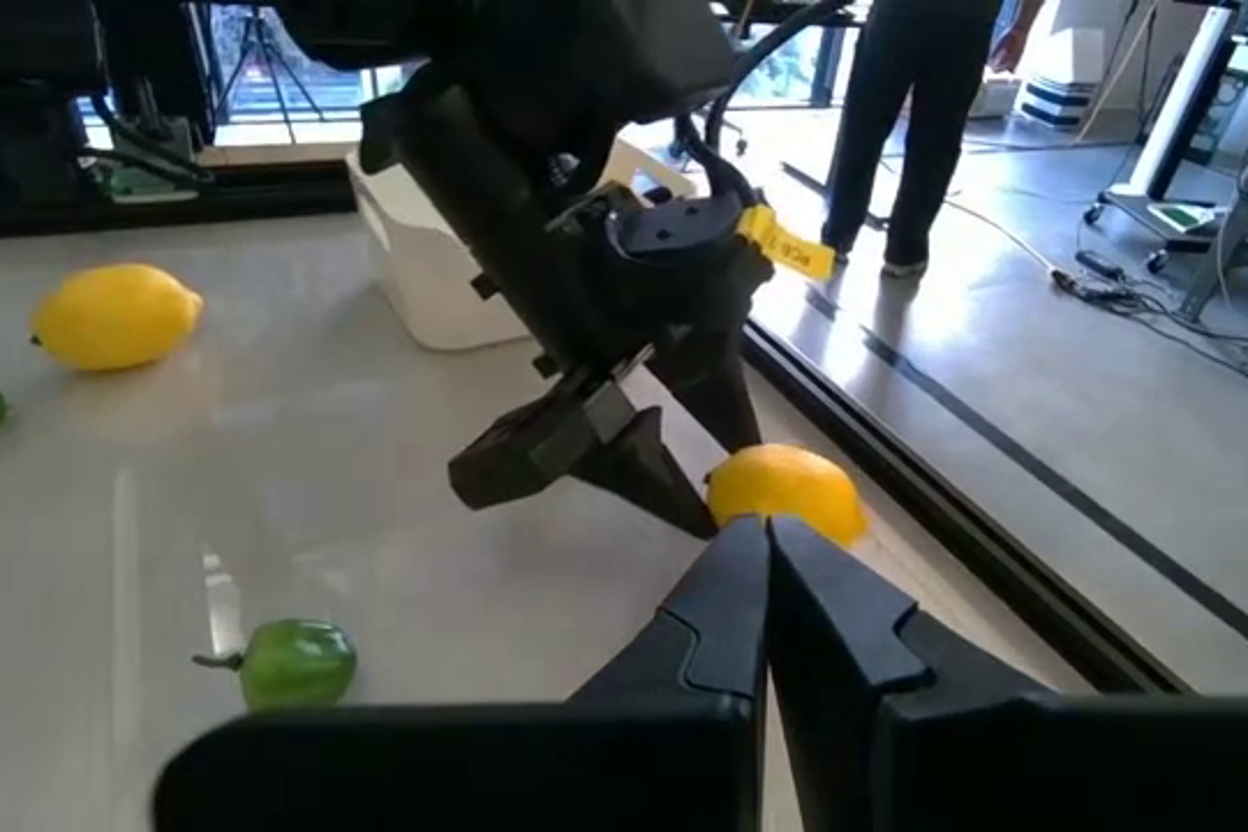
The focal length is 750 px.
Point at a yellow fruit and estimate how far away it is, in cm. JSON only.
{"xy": [119, 315], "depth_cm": 37.3}
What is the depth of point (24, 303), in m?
0.434
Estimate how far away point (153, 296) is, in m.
0.384
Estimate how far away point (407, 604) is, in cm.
29.9
